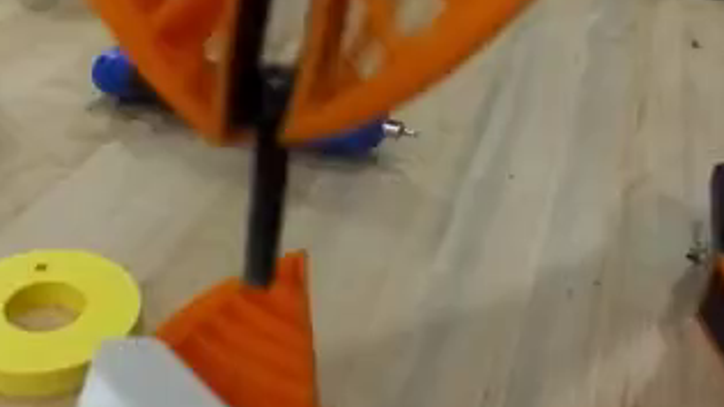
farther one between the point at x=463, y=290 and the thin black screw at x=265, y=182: the point at x=463, y=290
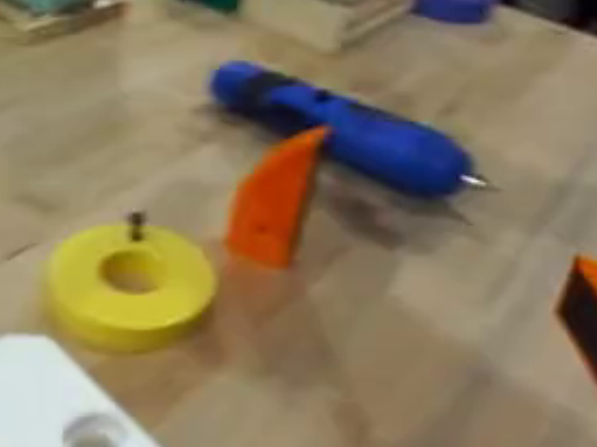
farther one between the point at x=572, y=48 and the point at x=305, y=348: the point at x=572, y=48
